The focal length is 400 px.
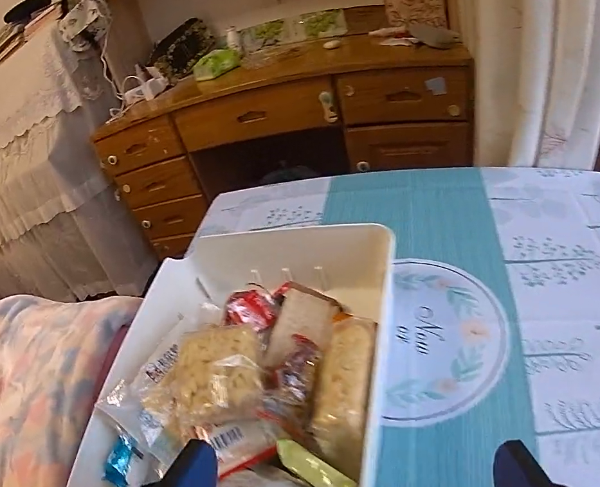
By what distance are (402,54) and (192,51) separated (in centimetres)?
81.5

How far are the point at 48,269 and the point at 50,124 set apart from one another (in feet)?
2.175

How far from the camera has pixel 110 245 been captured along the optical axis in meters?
1.410

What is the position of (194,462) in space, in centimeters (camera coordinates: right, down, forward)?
(-3.2, 6.0, 9.7)

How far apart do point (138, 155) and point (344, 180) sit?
2.886 ft

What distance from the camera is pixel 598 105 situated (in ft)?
1.382

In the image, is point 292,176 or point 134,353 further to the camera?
point 292,176

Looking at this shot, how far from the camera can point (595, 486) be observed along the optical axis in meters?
0.201

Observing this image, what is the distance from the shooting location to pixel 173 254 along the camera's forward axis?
58.84 inches

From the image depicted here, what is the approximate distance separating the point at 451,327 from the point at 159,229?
1268 millimetres

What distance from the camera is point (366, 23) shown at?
1.280 metres

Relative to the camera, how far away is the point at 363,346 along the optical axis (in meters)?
0.259

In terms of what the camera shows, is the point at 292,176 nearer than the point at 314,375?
No

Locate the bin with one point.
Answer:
(377, 305)

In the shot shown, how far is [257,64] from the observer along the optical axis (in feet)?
3.823

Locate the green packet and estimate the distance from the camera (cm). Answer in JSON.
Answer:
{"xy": [319, 467], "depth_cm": 21.0}

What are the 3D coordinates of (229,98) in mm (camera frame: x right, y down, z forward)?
(-201, -412, 1044)

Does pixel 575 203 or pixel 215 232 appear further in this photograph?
pixel 215 232

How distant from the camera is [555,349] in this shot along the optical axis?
306 mm
